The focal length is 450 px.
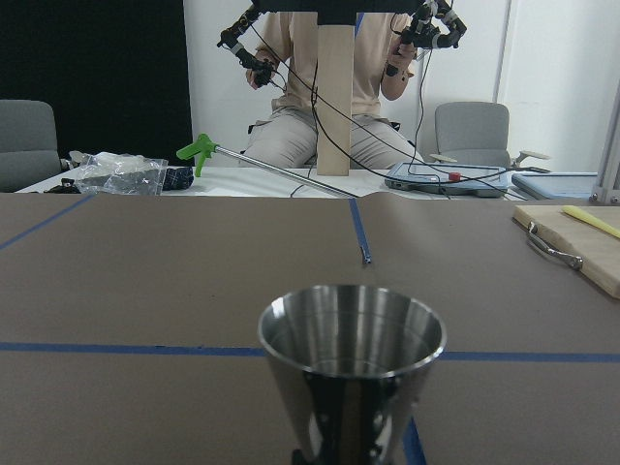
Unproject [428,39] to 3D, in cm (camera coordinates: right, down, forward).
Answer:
(33.0, -54.8, 126.0)

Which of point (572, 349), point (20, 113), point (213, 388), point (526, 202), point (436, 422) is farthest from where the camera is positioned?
point (20, 113)

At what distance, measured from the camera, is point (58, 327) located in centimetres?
34.8

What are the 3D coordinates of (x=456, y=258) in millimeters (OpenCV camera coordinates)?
(156, 25, 481)

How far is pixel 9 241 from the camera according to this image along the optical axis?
0.51 m

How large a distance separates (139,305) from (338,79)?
3.221 feet

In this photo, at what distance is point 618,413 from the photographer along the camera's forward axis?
0.27 m

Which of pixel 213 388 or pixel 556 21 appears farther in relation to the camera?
pixel 556 21

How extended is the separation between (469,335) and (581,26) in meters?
2.70

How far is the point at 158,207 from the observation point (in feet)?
2.10

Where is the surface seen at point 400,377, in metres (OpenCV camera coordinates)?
(0.033, 0.052, 0.164)

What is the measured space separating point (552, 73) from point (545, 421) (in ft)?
8.83

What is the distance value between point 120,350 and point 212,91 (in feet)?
7.58

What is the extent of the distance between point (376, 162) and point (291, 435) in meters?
1.32

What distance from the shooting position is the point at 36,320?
1.174 ft

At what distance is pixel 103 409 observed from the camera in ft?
0.87

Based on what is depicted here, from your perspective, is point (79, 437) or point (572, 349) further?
point (572, 349)

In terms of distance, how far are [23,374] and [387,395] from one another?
0.834 feet

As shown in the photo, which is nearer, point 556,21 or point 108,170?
point 108,170

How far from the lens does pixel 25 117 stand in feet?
7.09

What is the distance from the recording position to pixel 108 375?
295 millimetres

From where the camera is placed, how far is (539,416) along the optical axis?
0.863ft

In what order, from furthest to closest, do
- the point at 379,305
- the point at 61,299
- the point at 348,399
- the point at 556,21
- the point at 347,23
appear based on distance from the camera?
the point at 556,21
the point at 347,23
the point at 61,299
the point at 379,305
the point at 348,399
